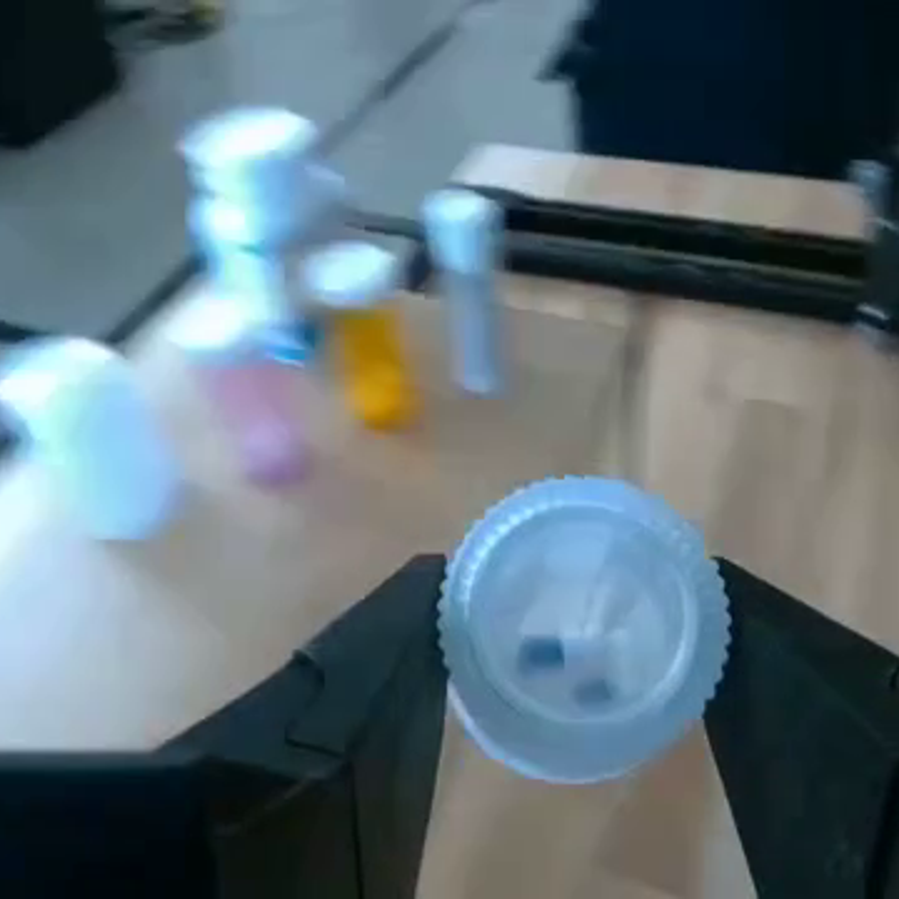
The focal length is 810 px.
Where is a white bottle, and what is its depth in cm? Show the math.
Position in the image: (578, 623)
Edges: (563, 478), (606, 780)
Apparent size = √((606 − 563)² + (780 − 478)²) = 305 px
Physical size ≈ 3.5 cm
Distance from the camera = focal length × physical size / apparent size = 810 × 3.5 / 305 = 9.3 cm
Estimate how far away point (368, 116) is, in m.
2.784
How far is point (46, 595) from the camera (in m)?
0.252
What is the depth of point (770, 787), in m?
0.080
